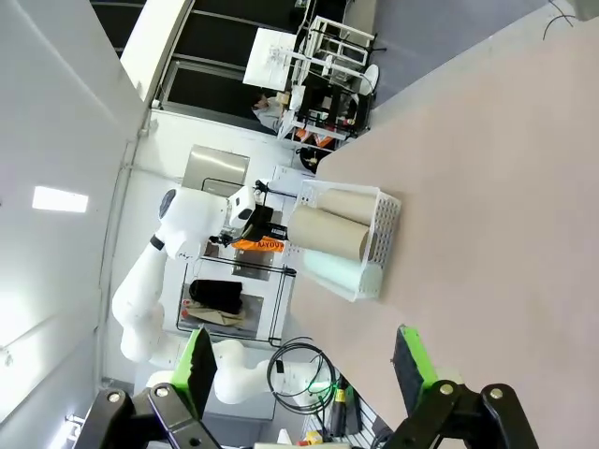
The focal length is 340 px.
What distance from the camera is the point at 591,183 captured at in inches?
9.69

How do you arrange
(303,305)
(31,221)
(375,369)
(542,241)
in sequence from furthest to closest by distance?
(31,221) > (303,305) > (375,369) > (542,241)

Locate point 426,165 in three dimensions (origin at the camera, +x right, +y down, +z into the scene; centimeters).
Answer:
(22.2, -12.7, 56.5)

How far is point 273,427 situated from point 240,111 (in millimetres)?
4358

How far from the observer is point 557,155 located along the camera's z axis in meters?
0.29

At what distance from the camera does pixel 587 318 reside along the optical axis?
0.755ft

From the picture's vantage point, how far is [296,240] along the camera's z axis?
0.67m

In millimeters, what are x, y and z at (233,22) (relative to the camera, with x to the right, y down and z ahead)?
(-971, -3070, 4126)

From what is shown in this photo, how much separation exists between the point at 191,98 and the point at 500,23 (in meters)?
3.84

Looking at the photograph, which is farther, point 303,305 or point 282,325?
point 282,325

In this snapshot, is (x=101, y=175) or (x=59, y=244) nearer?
(x=59, y=244)

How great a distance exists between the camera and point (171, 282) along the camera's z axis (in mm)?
4114

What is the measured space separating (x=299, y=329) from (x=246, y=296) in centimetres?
94.2

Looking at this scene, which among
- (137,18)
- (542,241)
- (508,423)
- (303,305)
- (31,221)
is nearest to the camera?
(508,423)

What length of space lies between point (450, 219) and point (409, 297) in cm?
15.2

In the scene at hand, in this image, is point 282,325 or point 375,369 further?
point 282,325

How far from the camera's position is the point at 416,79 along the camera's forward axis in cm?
225.8

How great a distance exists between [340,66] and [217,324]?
337.6cm

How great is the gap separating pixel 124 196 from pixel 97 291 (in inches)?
49.38

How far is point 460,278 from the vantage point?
430 millimetres

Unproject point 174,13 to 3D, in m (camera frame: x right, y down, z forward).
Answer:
(-1.714, -3.025, 3.662)

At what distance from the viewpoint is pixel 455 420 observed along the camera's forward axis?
0.279 feet

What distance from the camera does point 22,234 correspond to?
5.884ft
